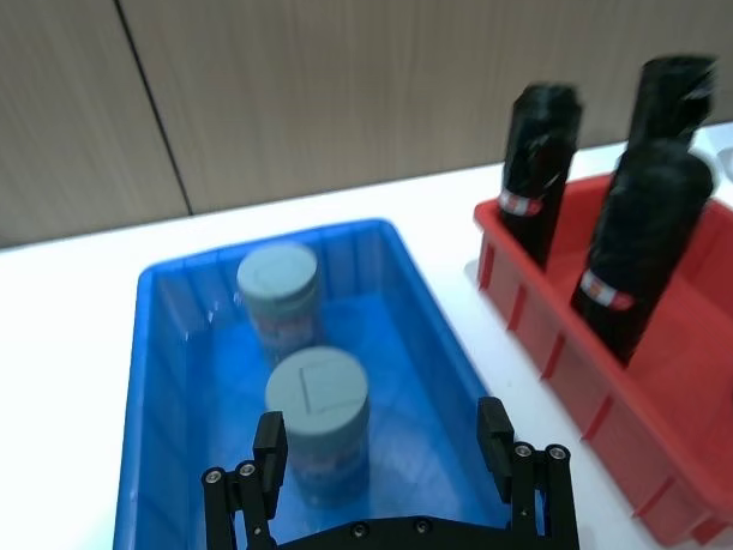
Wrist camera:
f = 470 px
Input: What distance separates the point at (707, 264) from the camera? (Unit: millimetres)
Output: 359 mm
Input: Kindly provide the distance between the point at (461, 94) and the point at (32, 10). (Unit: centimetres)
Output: 36.6 cm
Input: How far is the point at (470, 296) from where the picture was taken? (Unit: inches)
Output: 15.2 in
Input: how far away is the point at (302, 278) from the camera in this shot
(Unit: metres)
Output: 0.280 m
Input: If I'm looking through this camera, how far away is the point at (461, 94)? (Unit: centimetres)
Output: 47.4 cm
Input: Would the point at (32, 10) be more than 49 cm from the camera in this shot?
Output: no
